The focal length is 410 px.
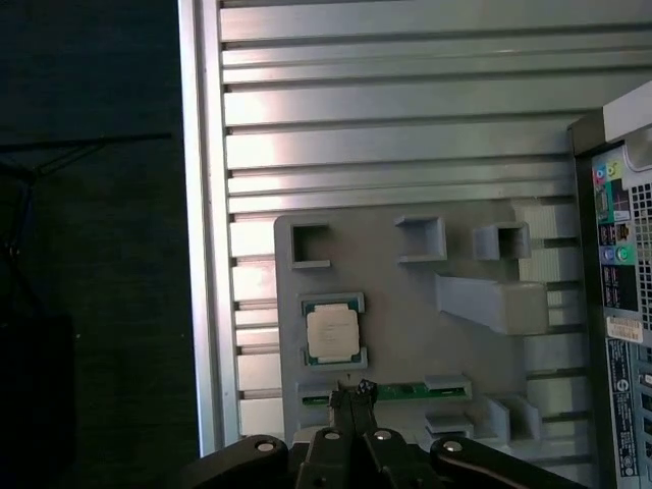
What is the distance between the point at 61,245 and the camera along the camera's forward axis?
117.4 cm

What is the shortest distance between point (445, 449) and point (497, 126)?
1.107 ft

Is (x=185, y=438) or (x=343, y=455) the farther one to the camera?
(x=185, y=438)

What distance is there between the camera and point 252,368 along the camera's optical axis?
36.1cm

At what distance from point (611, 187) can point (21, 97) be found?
151.0 cm

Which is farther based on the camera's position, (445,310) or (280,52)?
(280,52)

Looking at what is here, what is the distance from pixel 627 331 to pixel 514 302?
17.9 centimetres

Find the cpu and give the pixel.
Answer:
[333,332]

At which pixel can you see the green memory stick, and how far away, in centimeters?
[406,389], 34.4 centimeters

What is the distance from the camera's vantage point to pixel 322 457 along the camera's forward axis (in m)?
0.096

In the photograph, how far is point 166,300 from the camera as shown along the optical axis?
3.826 ft

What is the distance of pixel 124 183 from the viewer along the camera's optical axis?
1.182m

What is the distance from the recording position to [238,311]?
364 millimetres

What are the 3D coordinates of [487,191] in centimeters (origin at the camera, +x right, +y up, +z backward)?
(14.9, 5.4, -36.9)

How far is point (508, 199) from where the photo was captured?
0.370 metres

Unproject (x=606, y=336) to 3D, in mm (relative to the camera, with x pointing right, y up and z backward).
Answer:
(246, -76, -348)

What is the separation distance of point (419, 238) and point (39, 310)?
1.219m

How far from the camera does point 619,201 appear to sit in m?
0.324

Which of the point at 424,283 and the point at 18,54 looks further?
the point at 18,54

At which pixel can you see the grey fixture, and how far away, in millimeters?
(408,307), 359 millimeters
